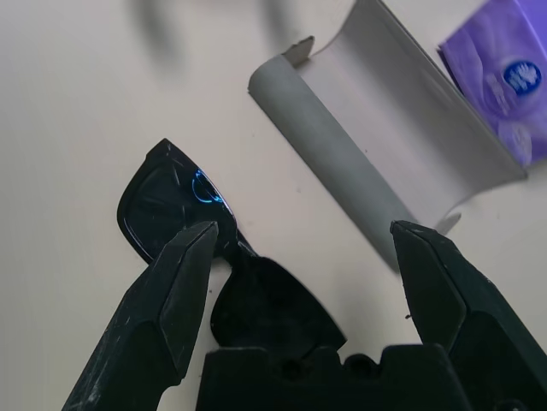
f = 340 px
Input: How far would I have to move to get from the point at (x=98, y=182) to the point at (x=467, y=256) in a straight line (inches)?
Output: 9.5 in
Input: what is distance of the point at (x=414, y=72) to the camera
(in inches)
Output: 8.5 in
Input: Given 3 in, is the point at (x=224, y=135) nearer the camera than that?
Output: no
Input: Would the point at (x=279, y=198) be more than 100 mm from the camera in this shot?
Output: yes
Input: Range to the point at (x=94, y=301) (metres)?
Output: 0.164 m
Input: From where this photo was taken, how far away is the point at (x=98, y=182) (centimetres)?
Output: 18.0 cm
